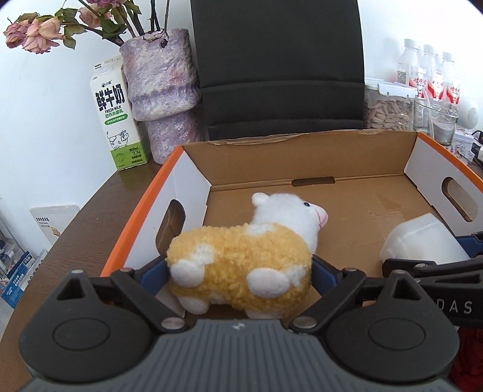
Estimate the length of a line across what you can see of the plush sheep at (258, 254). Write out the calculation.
Real span ~ 8.6 cm
Edges: (168, 249), (311, 258)
Span in pixels = sqrt((311 - 168)**2 + (258 - 249)**2) = 143 px
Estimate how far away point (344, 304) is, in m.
0.069
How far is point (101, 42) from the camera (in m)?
0.343
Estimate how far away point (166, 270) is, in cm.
12.9
